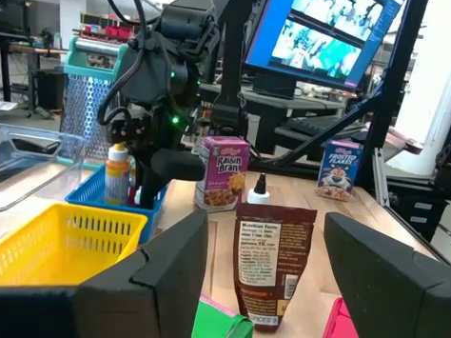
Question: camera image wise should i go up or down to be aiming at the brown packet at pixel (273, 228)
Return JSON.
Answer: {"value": "down"}

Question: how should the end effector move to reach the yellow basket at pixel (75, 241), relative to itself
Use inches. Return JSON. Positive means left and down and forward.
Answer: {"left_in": 8, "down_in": 6, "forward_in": 8}

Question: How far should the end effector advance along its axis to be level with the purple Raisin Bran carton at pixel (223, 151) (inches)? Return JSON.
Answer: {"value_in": 16}

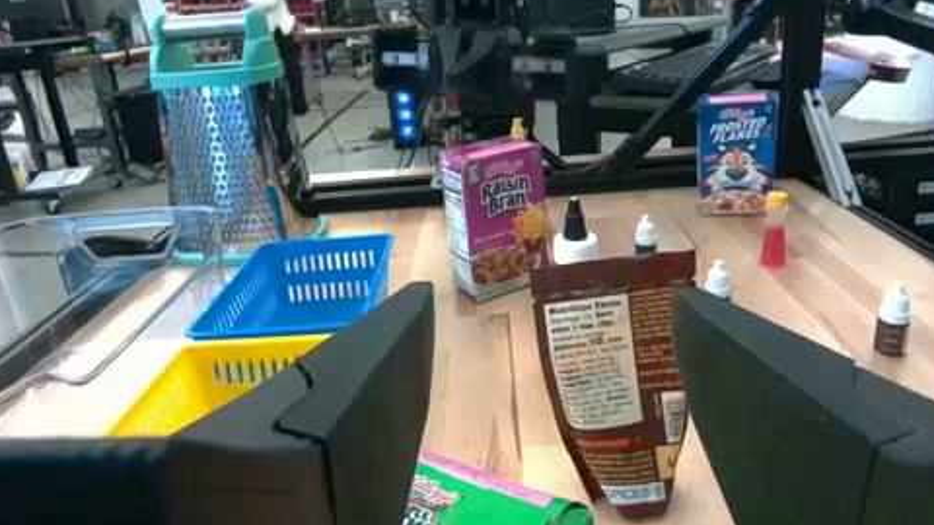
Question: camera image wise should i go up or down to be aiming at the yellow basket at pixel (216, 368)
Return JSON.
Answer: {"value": "down"}

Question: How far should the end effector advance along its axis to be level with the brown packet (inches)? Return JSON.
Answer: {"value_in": 6}

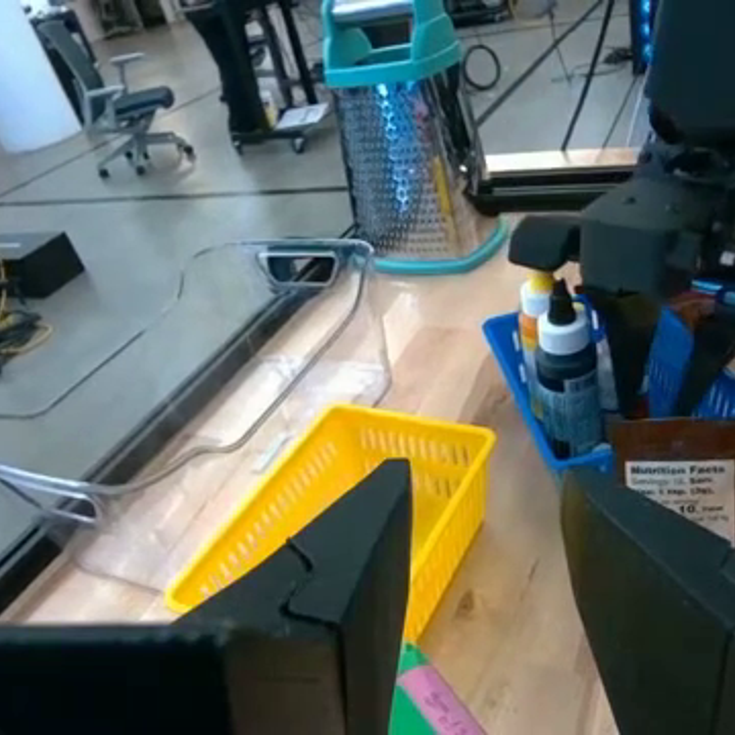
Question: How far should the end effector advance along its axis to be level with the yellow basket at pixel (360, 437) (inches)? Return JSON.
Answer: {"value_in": 11}

